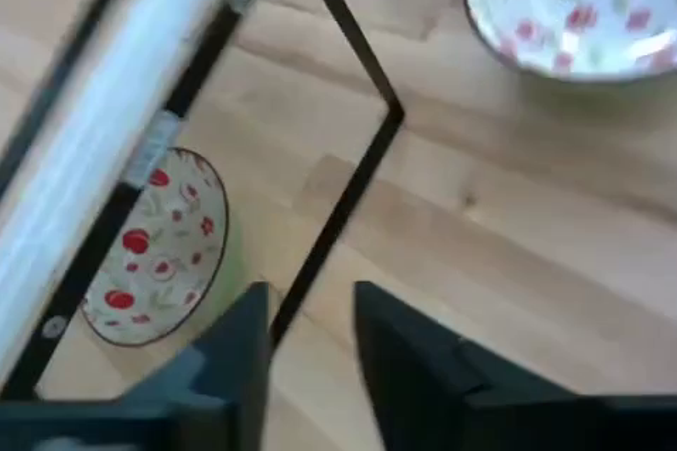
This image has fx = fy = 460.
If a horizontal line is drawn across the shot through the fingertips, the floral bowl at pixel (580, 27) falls above it.
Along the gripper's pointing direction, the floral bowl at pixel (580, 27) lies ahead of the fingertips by 0.15 meters.
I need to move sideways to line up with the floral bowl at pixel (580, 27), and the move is 0.14 meters right.
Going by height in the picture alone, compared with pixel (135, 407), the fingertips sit higher.
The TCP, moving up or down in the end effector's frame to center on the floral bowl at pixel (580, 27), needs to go 0.07 meters up.
